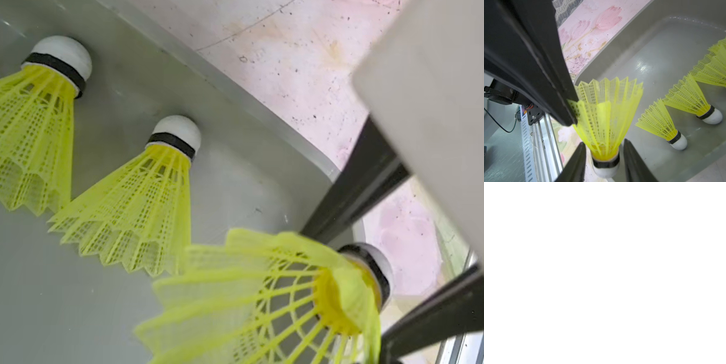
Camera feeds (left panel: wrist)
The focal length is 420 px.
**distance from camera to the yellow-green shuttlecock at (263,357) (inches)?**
It's about 4.8 inches away.

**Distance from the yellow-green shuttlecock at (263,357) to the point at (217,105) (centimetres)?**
About 14.3 centimetres, straight-line.

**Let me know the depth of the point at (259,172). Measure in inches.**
Maybe 11.0 inches.

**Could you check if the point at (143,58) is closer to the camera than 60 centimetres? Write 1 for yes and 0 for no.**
1

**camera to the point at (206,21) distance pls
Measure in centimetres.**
Roughly 28.8 centimetres from the viewpoint.

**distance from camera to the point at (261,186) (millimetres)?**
Approximately 285 millimetres.

